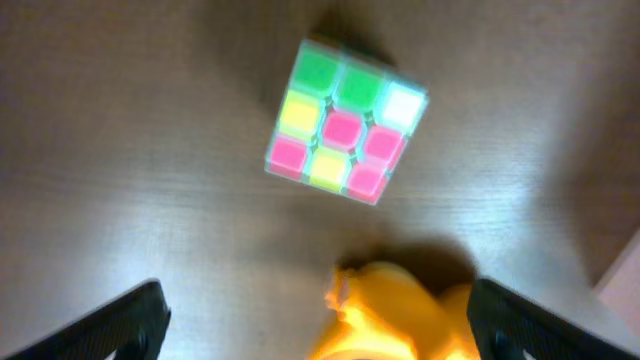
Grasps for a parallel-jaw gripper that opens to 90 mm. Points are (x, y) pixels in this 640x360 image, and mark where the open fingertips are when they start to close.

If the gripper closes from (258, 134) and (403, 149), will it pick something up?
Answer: Yes

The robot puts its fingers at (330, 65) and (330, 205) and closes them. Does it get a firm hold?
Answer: No

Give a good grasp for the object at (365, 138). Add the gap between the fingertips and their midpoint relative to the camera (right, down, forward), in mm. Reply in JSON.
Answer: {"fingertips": [[269, 88], [407, 137]], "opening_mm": 84, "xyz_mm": [11, -38, 185]}

